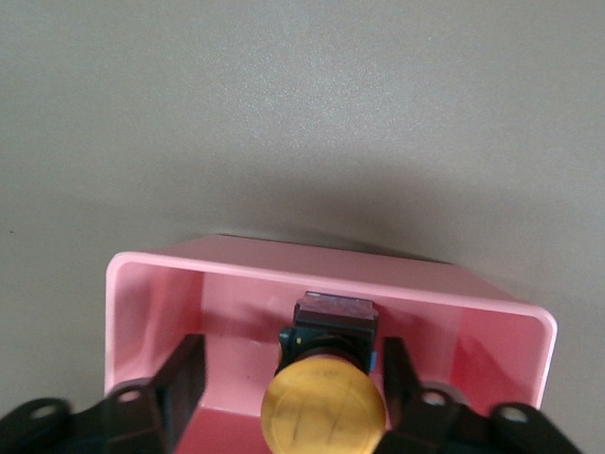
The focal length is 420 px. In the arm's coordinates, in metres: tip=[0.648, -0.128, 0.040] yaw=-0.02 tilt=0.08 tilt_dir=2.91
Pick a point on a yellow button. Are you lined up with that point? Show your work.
Yellow button: pixel (324, 409)
Spot straight below the gripper: (296, 356)
Offset right in the image ≈ 0.014 m
Offset up in the image ≈ 0.003 m
Image right, in the arm's axes = (cos(yaw), sin(yaw)) = (cos(-0.02), sin(-0.02)) = (1.000, -0.020)
Image up, in the arm's axes = (-sin(yaw), cos(yaw)) = (0.020, 1.000)
Move = offset right · image right + offset up · image up = 0.014 · (1.000, -0.020) + 0.003 · (0.020, 1.000) = (0.014, 0.003) m
Target = tip + move = (0.648, -0.128) + (0.014, 0.003) = (0.662, -0.125) m
Distance to move = √(0.014² + 0.003²) = 0.014 m
Lined up (within 0.02 m)? 0.014 < 0.02, so yes
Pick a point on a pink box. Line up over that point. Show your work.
Pink box: pixel (149, 299)
Spot straight below the gripper: (296, 356)
Offset right in the image ≈ -0.054 m
Offset up in the image ≈ 0.026 m
Image right, in the arm's axes = (cos(yaw), sin(yaw)) = (cos(-0.02), sin(-0.02)) = (1.000, -0.020)
Image up, in the arm's axes = (-sin(yaw), cos(yaw)) = (0.020, 1.000)
Move = offset right · image right + offset up · image up = -0.054 · (1.000, -0.020) + 0.026 · (0.020, 1.000) = (-0.053, 0.027) m
Target = tip + move = (0.648, -0.128) + (-0.053, 0.027) = (0.595, -0.101) m
Distance to move = √((-0.053)² + 0.027²) = 0.059 m
Lined up to begin with (within 0.02 m)? 0.059 ≥ 0.02, so no
